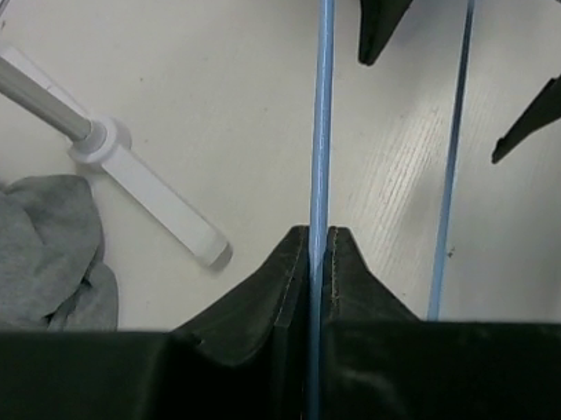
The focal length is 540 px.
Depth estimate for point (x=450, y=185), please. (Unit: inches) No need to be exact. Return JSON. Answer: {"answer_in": 19}
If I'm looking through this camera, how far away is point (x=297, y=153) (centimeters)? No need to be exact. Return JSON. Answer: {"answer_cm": 52}
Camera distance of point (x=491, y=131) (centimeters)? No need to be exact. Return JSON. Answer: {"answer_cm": 48}
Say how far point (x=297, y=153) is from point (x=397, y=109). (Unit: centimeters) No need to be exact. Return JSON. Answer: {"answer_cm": 11}
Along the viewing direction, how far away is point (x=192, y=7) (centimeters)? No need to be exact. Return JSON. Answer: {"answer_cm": 59}
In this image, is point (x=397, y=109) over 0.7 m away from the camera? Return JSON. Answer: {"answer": false}
